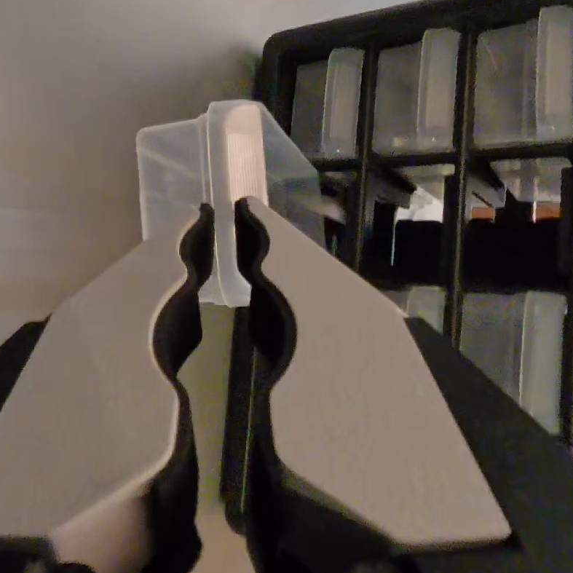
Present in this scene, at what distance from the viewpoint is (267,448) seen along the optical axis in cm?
7.5

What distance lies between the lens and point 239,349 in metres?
0.31

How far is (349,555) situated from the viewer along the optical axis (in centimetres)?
7.1

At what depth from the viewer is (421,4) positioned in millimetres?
271

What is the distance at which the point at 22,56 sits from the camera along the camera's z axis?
18.9cm

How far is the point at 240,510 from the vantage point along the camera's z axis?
29.4cm

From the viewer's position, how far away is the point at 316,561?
0.07 meters
